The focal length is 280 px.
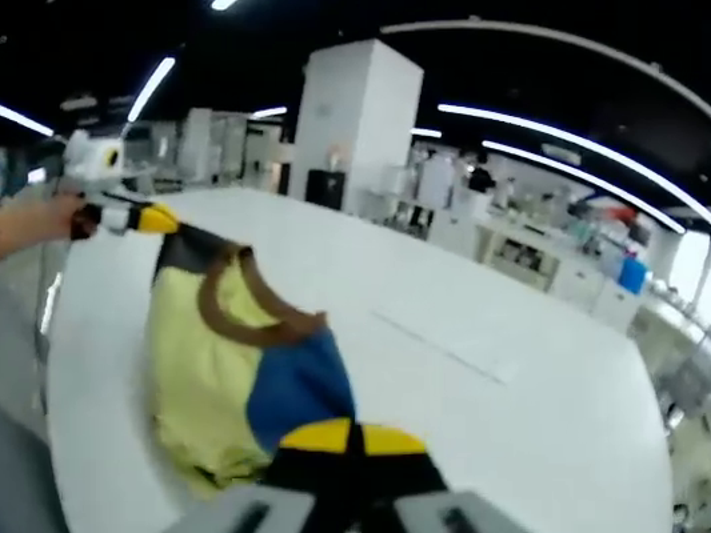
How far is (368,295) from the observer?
594 millimetres

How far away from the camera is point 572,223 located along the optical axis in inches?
159.33

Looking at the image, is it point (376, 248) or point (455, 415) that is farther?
point (376, 248)

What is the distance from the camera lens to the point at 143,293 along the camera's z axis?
43.9 cm

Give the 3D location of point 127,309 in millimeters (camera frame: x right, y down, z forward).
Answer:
(-412, 68, 382)

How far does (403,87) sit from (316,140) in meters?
1.307

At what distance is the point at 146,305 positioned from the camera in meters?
0.408

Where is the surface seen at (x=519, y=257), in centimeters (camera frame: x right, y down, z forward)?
(261.9, -18.5, 396.5)

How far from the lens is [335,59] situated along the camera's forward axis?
8.850ft

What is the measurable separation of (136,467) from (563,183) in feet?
21.556

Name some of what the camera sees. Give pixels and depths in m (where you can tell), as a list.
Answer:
- table [512, 412]: 0.316 m
- white pillar [359, 119]: 2.688 m
- garment [206, 359]

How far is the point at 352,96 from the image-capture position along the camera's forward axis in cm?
268.3

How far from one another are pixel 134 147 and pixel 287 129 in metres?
3.286

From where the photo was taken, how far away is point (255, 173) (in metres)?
5.375

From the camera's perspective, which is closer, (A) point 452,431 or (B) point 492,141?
(A) point 452,431

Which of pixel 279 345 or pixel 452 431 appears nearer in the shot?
pixel 279 345

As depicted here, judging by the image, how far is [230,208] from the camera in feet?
3.880

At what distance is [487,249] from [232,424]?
120.80 inches
